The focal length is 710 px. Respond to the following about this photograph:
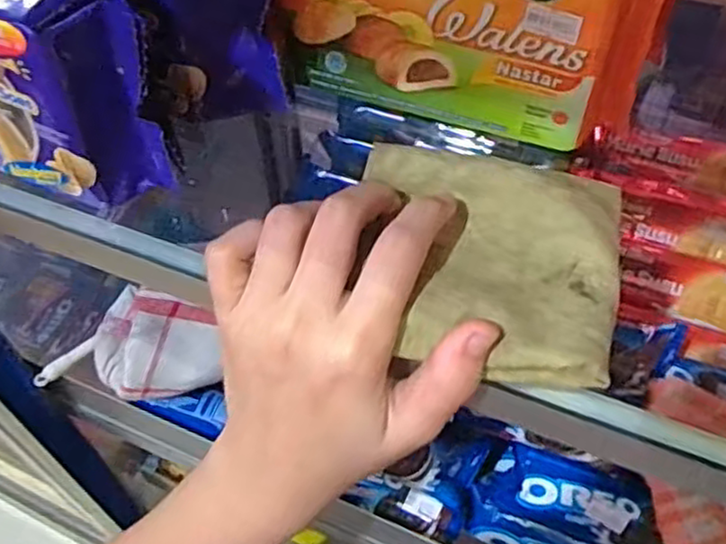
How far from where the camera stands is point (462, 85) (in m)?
0.313

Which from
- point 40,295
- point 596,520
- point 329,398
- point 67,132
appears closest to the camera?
point 329,398

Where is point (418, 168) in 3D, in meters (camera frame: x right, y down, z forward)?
(0.022, -0.041, 0.286)

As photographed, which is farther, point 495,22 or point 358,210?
point 495,22

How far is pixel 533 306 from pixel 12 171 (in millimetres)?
230

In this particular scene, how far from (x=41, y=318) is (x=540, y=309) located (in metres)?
0.804

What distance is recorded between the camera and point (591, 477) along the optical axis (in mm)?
408

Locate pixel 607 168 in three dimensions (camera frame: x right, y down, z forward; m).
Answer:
(0.196, -0.083, 0.590)

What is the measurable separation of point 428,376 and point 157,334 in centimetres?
25.6

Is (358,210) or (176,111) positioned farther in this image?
(176,111)

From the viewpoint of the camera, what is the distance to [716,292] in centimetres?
51.1

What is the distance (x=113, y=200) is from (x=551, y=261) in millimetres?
182

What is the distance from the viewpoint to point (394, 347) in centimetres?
25.1

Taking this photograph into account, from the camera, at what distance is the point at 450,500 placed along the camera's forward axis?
43.0cm

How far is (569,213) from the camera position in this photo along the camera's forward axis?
271 mm

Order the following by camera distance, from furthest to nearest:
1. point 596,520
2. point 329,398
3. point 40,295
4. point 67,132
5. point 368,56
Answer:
point 40,295
point 596,520
point 368,56
point 67,132
point 329,398

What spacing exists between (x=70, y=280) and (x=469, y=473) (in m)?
0.666

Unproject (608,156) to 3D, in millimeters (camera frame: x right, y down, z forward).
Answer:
(199, -94, 597)

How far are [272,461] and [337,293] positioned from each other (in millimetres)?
69

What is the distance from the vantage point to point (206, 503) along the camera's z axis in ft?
0.954

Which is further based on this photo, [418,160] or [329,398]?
[418,160]

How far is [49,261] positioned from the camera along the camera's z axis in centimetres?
90.5

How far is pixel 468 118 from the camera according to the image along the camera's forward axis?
1.058 ft
